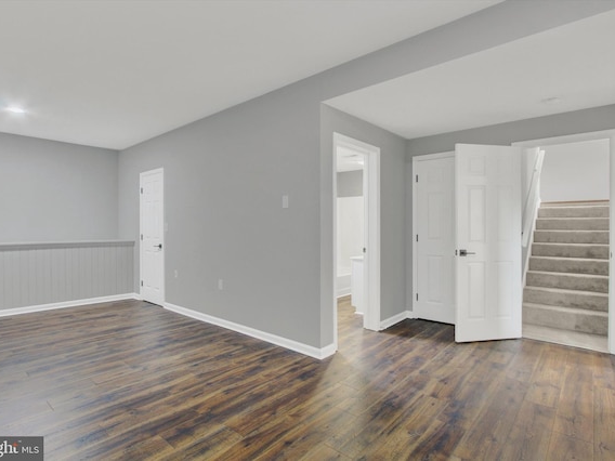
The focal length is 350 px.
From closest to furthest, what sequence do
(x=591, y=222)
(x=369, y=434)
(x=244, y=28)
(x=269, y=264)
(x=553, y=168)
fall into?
(x=369, y=434) → (x=244, y=28) → (x=269, y=264) → (x=591, y=222) → (x=553, y=168)

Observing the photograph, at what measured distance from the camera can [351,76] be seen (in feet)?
9.88

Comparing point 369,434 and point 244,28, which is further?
point 244,28

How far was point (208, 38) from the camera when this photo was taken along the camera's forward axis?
2648 millimetres

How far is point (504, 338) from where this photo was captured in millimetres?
3781

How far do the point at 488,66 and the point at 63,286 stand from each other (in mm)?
6251

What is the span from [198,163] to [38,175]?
3.05 metres

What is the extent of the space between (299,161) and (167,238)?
2.86 m

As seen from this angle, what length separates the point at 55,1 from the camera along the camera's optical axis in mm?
2245

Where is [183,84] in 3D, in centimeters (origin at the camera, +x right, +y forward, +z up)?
(-123, 353, 145)

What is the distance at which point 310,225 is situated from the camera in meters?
3.37

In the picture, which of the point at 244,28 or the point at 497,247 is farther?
the point at 497,247

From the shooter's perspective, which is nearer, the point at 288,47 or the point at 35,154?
the point at 288,47

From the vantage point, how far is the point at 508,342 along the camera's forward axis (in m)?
3.69

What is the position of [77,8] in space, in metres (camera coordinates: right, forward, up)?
(-1.48, 2.31, 1.44)

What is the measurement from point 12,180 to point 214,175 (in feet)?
11.6

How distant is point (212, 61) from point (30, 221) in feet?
15.4

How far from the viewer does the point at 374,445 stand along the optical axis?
1.98 m

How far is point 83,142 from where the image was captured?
6.02m

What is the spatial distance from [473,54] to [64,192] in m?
6.40

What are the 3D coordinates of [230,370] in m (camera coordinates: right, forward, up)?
(-0.66, 3.03, -1.20)

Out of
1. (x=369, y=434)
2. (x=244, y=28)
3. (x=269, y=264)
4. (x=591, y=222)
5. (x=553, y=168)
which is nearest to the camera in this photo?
(x=369, y=434)

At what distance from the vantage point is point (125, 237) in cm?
647
